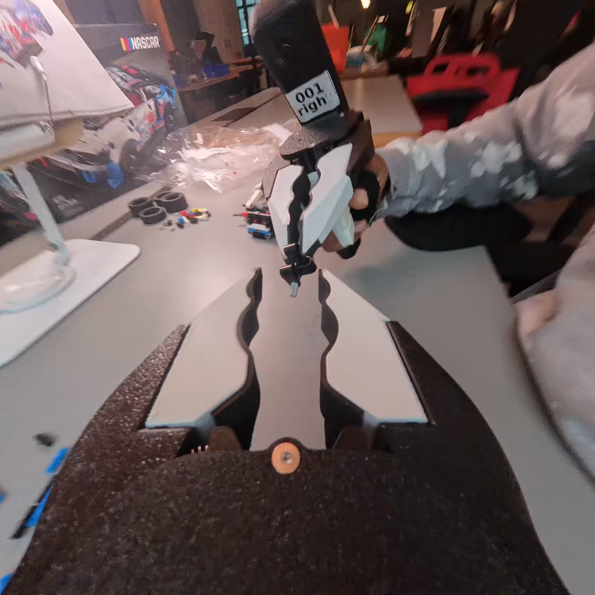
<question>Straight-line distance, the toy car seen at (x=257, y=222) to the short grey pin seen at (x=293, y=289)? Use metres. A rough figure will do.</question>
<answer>Close to 0.26 meters.</answer>
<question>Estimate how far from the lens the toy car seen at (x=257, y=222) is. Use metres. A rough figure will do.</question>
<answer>0.38 meters.</answer>
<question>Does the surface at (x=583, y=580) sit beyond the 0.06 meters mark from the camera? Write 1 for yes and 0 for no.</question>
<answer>1</answer>
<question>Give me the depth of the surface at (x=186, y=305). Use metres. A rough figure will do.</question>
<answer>I'd estimate 0.29 meters.</answer>
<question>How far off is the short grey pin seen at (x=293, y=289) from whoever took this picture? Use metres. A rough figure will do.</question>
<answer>0.15 meters from the camera.</answer>
